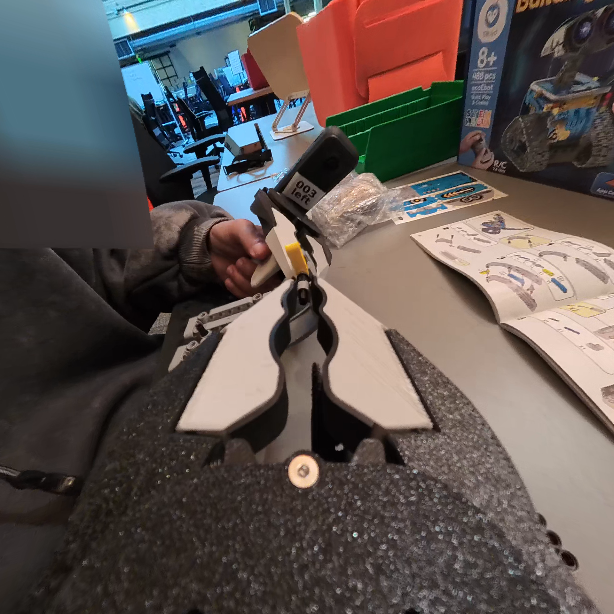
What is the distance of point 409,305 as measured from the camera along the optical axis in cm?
27.7

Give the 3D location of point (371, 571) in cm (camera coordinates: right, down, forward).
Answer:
(1.0, 4.1, 4.0)

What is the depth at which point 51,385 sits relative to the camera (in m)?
0.23

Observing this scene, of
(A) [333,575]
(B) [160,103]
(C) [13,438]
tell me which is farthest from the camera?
(B) [160,103]

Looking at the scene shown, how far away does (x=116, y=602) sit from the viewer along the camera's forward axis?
0.04 metres

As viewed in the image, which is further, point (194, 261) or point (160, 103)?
point (160, 103)

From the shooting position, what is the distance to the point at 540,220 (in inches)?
12.92

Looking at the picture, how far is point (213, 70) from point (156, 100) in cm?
153.3

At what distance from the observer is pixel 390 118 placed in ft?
2.05

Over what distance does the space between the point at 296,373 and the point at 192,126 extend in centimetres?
437.8

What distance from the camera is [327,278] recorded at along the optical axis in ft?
1.12

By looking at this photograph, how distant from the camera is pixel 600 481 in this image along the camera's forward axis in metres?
0.15

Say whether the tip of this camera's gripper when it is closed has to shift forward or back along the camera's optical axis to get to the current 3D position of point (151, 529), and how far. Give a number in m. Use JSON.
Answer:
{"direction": "back", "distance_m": 0.108}

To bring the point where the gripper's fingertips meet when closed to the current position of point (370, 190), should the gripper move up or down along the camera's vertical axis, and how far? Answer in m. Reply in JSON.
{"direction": "up", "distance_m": 0.163}

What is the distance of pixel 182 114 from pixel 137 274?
477.1cm

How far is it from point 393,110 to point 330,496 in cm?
78.4

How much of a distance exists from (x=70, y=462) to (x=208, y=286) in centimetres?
21.2

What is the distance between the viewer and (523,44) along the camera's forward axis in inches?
12.94

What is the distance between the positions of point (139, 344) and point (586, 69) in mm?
610

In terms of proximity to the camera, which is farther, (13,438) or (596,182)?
(596,182)

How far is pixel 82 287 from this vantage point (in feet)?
0.88

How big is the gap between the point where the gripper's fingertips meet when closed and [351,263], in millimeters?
214

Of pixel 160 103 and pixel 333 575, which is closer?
pixel 333 575

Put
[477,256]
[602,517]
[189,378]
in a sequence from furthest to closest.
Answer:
[477,256]
[602,517]
[189,378]

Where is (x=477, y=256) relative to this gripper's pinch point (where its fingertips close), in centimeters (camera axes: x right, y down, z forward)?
(19.2, -4.1, 13.6)

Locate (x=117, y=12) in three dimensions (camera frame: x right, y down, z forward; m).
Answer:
(-3.164, -4.929, 4.309)

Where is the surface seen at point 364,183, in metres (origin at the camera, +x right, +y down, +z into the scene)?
(0.090, -0.194, 0.405)
